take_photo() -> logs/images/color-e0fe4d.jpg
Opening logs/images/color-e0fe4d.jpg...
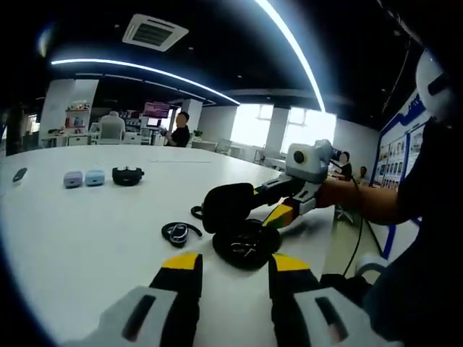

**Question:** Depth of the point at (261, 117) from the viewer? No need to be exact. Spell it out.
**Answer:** seventeen feet

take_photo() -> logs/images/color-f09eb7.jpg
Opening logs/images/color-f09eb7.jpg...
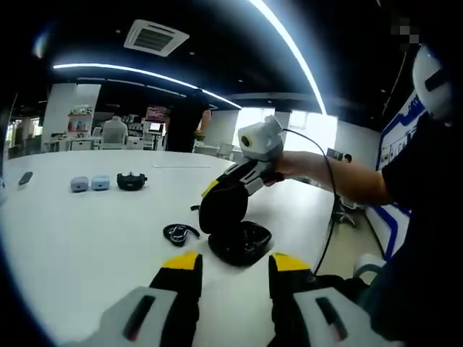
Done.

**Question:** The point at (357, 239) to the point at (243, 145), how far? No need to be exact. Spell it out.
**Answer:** eight feet

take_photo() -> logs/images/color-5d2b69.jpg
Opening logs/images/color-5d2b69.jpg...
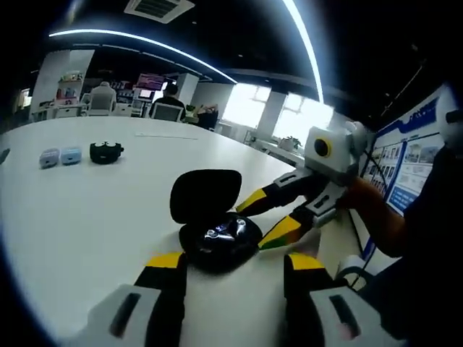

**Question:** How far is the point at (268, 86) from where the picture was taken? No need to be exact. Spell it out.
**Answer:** fifteen feet

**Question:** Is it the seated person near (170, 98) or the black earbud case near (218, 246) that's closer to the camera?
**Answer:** the black earbud case

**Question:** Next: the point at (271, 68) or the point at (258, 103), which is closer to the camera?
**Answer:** the point at (271, 68)

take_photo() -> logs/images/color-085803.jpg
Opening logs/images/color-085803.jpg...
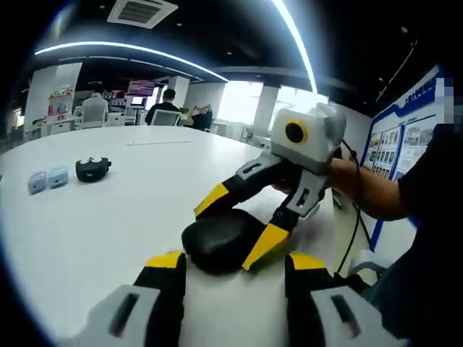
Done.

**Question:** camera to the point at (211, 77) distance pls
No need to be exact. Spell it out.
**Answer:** sixteen feet

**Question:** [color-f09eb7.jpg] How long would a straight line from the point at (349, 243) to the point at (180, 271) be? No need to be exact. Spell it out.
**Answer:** eight feet

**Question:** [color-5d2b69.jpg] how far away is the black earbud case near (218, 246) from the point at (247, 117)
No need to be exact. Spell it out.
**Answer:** eighteen feet

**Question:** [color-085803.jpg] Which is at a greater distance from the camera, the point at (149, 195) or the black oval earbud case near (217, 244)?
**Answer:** the point at (149, 195)

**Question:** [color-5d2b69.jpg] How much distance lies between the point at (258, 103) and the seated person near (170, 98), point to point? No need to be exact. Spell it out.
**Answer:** twelve feet

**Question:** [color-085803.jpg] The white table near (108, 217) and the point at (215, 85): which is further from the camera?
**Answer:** the point at (215, 85)

